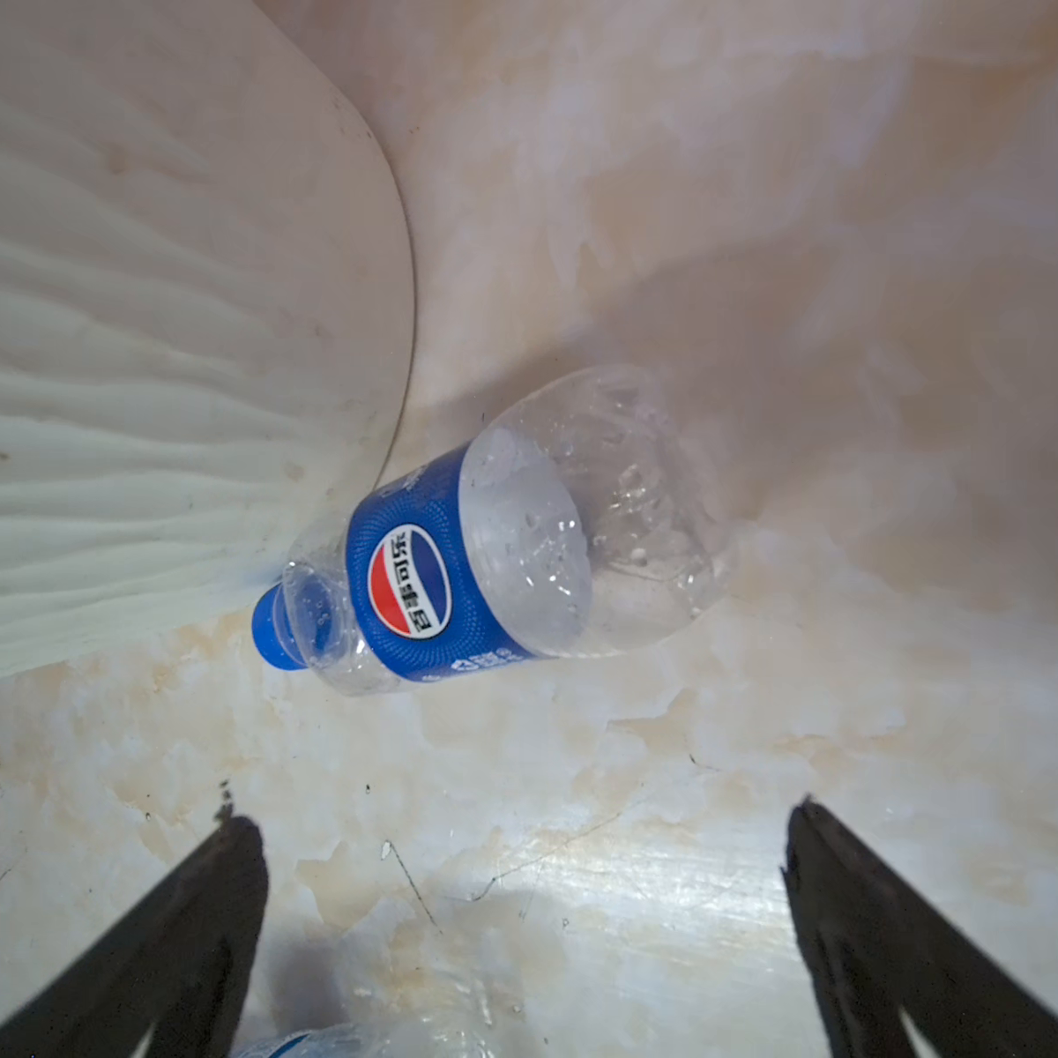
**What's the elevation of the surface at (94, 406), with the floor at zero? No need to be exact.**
~10 cm

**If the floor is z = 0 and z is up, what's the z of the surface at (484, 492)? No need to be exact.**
~6 cm

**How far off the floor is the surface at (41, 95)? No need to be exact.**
~12 cm

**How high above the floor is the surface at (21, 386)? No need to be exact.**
~12 cm

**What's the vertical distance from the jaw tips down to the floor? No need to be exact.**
~9 cm

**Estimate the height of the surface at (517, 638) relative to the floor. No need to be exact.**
~5 cm

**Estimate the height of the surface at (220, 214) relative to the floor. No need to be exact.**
~8 cm

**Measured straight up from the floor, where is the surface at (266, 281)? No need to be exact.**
~7 cm

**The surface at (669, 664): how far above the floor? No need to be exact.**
~0 cm

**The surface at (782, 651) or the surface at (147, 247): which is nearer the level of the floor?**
The surface at (782, 651)

